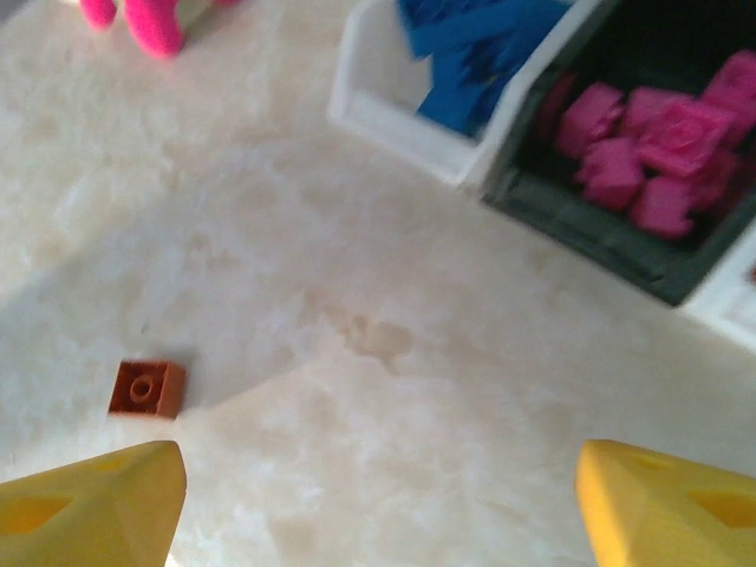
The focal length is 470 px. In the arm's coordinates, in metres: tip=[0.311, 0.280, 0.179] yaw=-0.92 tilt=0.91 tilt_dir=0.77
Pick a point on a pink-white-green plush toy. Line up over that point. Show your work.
Pink-white-green plush toy: pixel (143, 18)
Where the gripper would land: (427, 492)
Error right in the image ≈ -0.209 m
Error up in the image ≈ 0.351 m
Image right, in the arm's axes = (cos(yaw), sin(yaw)) = (cos(-0.92), sin(-0.92)) = (0.606, -0.796)
Image up, in the arm's axes = (-sin(yaw), cos(yaw)) = (0.796, 0.606)
Move = error right × image right + error up × image up = -0.209 × (0.606, -0.796) + 0.351 × (0.796, 0.606) = (0.153, 0.379) m
New position = tip + move = (0.311, 0.280) + (0.153, 0.379) = (0.464, 0.659) m
Distance to move = √(0.153² + 0.379²) = 0.409 m
Lined up before moving (within 0.02 m)? 0.409 ≥ 0.02, so no
